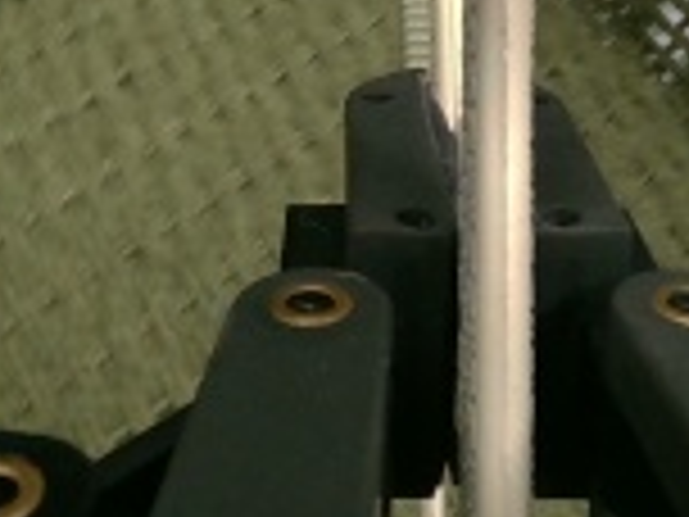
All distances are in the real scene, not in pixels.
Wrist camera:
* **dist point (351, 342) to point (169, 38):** 0.266 m
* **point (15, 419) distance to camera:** 0.279 m
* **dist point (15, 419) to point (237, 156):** 0.098 m
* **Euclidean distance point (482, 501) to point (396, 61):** 0.257 m
